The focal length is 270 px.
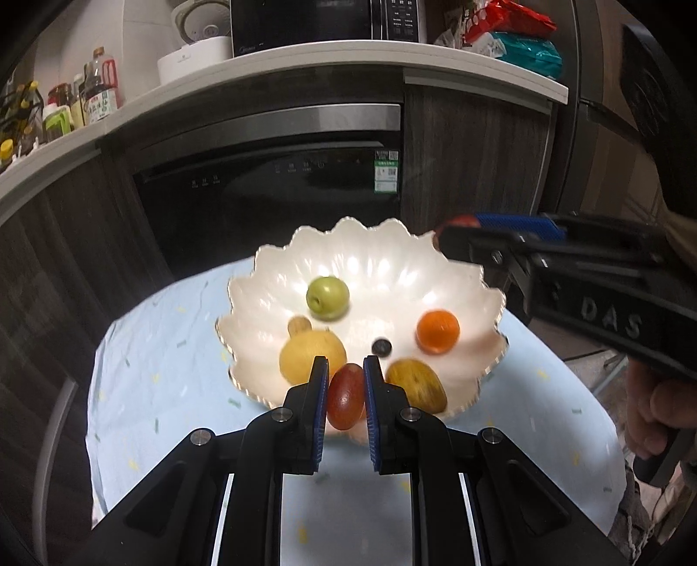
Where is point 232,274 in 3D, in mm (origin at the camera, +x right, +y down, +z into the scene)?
(-175, -32, 389)

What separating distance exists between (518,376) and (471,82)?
46.5 cm

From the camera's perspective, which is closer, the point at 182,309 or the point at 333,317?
the point at 333,317

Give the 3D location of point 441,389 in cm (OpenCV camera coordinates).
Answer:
(7.2, 7.0, 18.3)

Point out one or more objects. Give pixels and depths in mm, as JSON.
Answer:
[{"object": "pale blue cloth", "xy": [166, 361], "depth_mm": 270}, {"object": "green fruit", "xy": [326, 297], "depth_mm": 284}, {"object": "bowl", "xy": [456, 278], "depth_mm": 297}, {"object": "orange", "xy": [437, 331], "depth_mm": 249}, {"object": "red grape", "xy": [345, 398], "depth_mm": 113}, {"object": "mango", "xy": [417, 385], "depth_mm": 180}]

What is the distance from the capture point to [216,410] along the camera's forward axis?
0.231 m

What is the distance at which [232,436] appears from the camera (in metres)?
0.069

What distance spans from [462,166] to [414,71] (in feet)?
0.670

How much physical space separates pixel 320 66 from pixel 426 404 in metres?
0.485

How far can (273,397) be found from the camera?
203 millimetres

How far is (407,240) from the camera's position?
33.9 cm

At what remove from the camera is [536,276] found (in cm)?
6.0

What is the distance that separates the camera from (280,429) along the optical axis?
6.9 cm

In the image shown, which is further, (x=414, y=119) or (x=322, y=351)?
(x=414, y=119)

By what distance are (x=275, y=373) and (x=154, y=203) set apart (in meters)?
0.529

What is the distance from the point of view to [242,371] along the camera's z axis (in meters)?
0.205

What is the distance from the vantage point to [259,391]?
19.7 cm

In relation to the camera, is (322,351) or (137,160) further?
(137,160)
